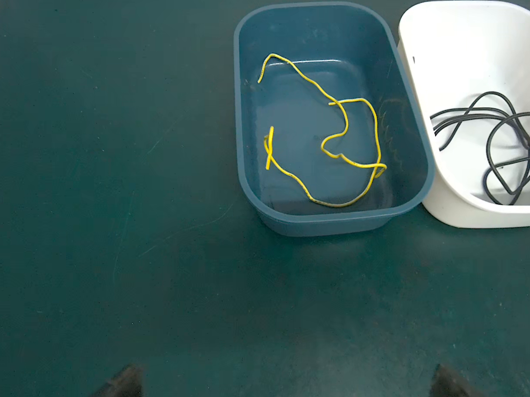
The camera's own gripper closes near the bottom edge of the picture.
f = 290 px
<question>Would the hand remain short of the blue bin near <333, 37> following a 20 centimeters forward move along its axis? (yes/no)</question>
<answer>Yes.</answer>
<question>Move the end effector until it points at the white plastic tub near <472, 47> — how far in each direction, sideways and vertical? Roughly is fine.</question>
<answer>Right by 24 centimeters and up by 10 centimeters.</answer>
<question>Does the blue bin near <333, 37> lie on the left-hand or right-hand side of the gripper?</question>
<answer>Right.</answer>
<question>What is the forward (approach-axis) distance from the jaw tips to the white plastic tub near <472, 47>? Roughly is fine.</question>
<answer>35 centimeters.</answer>
